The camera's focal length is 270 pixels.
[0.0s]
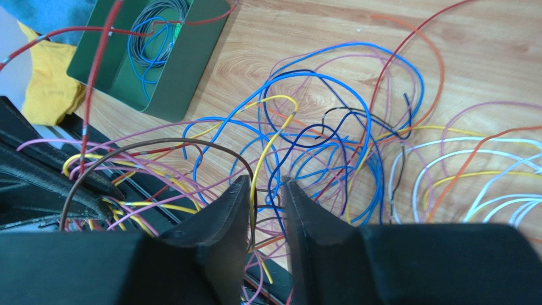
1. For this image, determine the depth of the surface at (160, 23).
0.415 metres.
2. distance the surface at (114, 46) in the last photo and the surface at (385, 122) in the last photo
0.431 metres.
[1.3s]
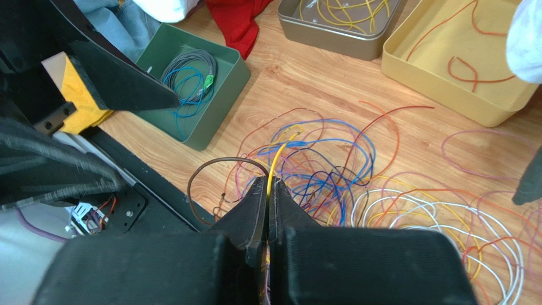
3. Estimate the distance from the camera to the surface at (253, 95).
0.496 metres.
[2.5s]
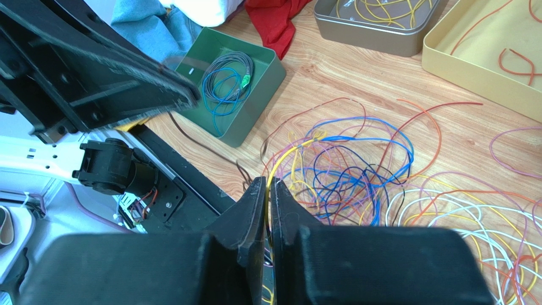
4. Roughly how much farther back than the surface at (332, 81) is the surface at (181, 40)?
0.125 metres.
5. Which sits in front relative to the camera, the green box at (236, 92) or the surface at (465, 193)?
The surface at (465, 193).
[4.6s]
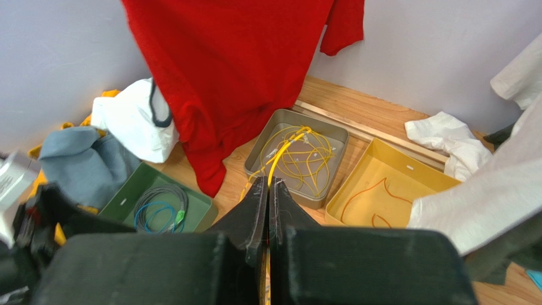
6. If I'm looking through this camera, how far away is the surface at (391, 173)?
0.597 metres.
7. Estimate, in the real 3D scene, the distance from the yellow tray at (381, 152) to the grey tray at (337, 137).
0.105 metres.
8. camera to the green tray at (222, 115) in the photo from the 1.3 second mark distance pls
0.487 metres.
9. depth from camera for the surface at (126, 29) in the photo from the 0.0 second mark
0.444 metres.
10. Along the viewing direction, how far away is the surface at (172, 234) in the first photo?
0.071 metres.
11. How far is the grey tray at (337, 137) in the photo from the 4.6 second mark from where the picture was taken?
0.645 metres.
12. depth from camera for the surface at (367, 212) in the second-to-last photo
0.382 metres.
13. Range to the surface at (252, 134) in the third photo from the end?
0.474 metres.
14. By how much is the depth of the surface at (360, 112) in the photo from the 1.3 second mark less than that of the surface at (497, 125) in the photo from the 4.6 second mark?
0.163 metres.
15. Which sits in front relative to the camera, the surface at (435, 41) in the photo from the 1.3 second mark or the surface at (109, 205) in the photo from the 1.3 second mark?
The surface at (435, 41) in the photo from the 1.3 second mark.
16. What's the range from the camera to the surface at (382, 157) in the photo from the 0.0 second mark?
0.245 metres.
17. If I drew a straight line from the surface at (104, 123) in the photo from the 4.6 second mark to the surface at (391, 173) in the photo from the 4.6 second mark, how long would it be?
0.689 metres.
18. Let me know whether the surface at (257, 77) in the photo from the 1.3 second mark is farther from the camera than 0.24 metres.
Yes.
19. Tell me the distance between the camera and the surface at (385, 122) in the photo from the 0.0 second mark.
0.251 metres.
